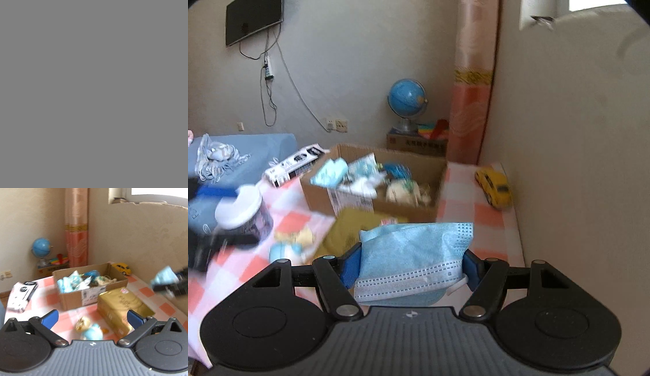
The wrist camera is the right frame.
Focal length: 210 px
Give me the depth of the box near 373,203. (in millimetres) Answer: Approx. 301 millimetres
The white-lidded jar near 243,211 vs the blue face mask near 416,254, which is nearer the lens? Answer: The blue face mask
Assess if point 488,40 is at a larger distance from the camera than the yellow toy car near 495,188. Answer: Yes
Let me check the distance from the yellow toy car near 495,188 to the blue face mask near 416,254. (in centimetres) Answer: Approx. 31.5 centimetres
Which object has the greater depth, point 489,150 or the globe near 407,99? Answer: The globe near 407,99
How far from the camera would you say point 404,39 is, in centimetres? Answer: Approx. 96.9 centimetres
